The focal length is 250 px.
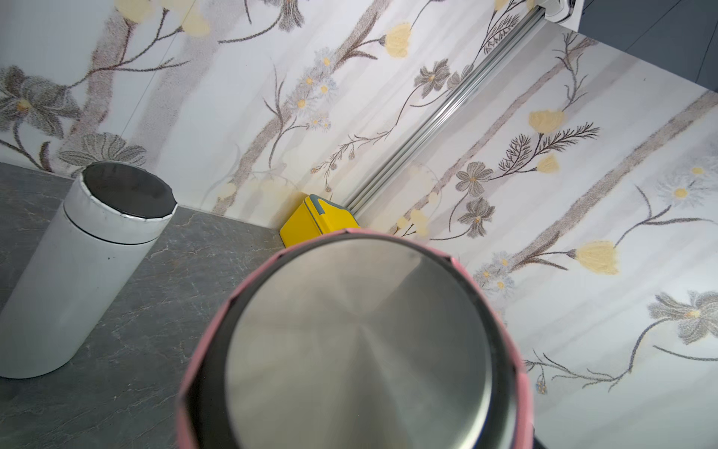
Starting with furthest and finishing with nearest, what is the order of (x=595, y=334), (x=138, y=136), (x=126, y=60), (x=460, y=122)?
(x=460, y=122) → (x=595, y=334) → (x=138, y=136) → (x=126, y=60)

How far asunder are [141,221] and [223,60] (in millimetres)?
366

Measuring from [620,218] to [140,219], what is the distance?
828 millimetres

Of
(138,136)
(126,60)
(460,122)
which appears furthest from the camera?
(460,122)

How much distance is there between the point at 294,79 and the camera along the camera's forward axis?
522mm

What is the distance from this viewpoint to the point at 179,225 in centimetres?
49.8

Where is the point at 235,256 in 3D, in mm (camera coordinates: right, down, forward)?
(-289, 73, 559)

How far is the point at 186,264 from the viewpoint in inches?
17.92

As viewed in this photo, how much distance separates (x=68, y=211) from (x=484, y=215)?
0.756 metres

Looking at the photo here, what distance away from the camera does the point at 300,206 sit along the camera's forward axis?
72.0 cm

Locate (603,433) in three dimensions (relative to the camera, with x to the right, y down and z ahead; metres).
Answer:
(0.487, 0.405, 0.511)

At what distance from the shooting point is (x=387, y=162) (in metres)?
0.860

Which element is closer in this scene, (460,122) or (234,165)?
(234,165)

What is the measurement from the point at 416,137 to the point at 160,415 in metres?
0.828

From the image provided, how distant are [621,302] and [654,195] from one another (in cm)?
22.5

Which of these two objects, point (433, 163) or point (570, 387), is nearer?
point (570, 387)

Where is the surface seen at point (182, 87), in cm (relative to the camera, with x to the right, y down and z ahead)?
(-31.4, -21.6, 43.1)

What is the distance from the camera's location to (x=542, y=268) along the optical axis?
2.010 feet

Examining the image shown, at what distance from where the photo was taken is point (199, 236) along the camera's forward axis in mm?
519

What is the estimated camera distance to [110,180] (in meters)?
0.193

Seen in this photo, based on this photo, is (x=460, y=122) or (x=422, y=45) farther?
(x=460, y=122)

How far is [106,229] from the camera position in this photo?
185 mm

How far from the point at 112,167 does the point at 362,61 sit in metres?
0.521
